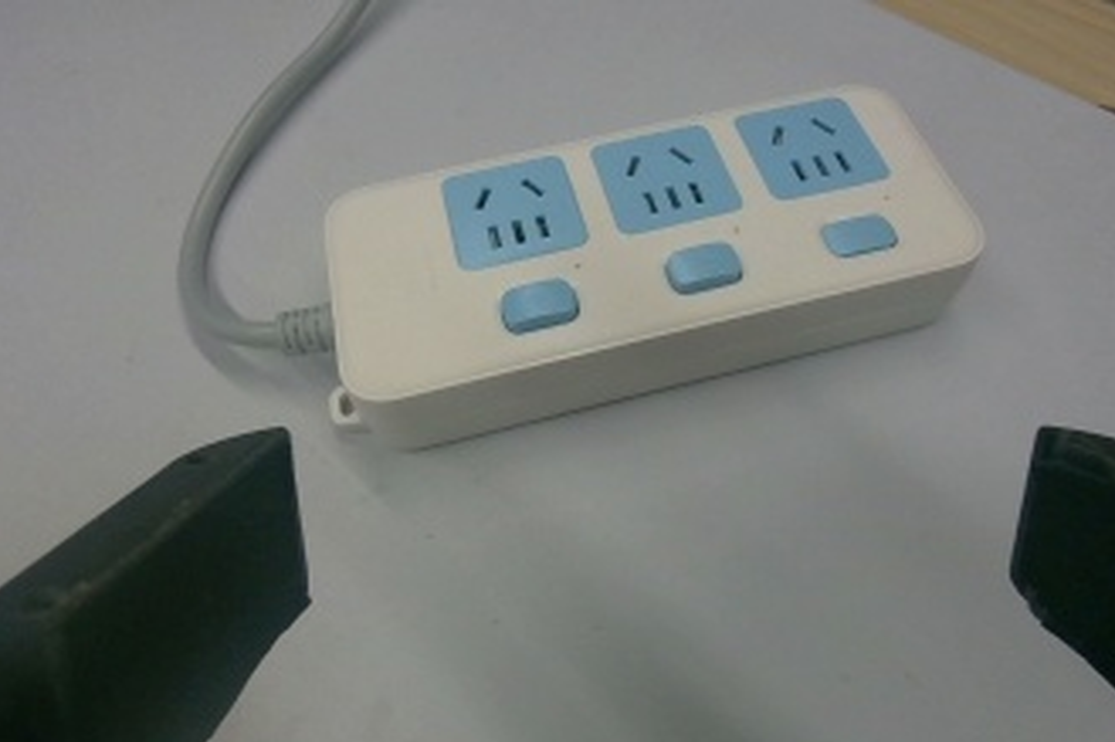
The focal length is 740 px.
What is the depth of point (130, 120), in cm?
26.3
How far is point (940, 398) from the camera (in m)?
0.20
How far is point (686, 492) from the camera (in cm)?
18.8
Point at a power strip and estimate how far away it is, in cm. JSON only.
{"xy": [645, 255], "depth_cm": 18.6}
